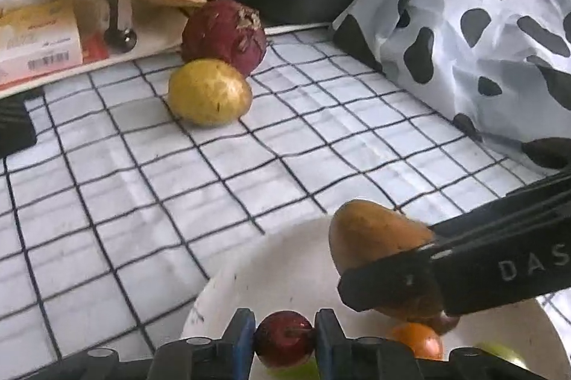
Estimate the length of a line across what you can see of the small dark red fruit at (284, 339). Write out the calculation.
Real size ≈ 1.8 cm
Opposite edges: (284, 310), (284, 367)
Size in pixels = 367 − 310 = 57 px
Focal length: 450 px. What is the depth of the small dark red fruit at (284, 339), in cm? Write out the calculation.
Depth = focal length × real size / size in pixels = 450 × 1.8 / 57 = 14.2 cm
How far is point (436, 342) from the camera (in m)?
0.207
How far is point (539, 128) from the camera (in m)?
0.356
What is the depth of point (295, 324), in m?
0.138
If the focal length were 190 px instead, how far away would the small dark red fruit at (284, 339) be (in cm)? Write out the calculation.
Depth = focal length × real size / size in pixels = 190 × 1.8 / 57 = 6.0 cm
